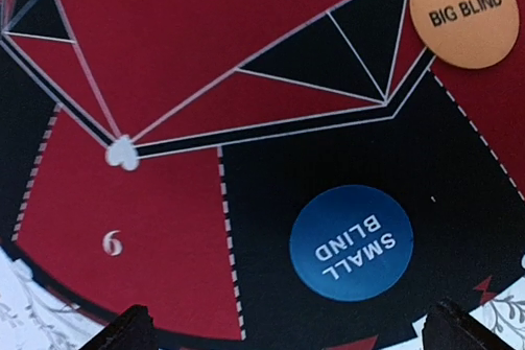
In the wrist camera image, pointing straight at the orange disc marked BIG BLIND requires the gripper to move up.
From the fingertips, the distance to the blue disc comes to forty-nine millimetres.
The fingertips would draw even with the orange disc marked BIG BLIND after a forward move of seventy-two millimetres.
The lateral move that lines the hand up with the orange disc marked BIG BLIND is seventy millimetres right.
